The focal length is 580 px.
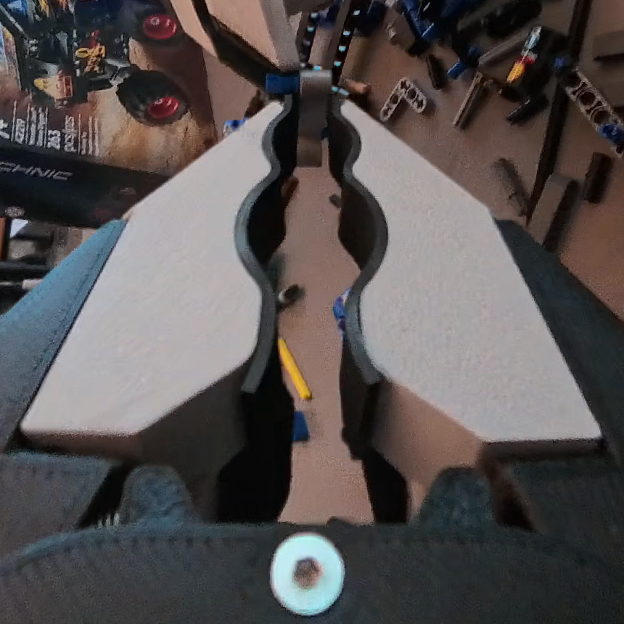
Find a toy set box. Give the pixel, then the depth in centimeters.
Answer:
[38,75], 34.6 centimeters

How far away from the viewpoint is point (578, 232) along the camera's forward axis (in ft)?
0.64

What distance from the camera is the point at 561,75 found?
0.579 feet

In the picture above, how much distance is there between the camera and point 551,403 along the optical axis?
0.07 meters

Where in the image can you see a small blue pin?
[279,81]

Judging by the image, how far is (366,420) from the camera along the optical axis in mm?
78

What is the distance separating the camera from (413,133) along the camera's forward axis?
254 mm

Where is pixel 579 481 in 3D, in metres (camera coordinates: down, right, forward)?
(0.016, 0.027, 0.066)

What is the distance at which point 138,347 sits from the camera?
0.08 m

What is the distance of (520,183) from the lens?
0.21 metres

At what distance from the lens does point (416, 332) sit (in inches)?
3.08
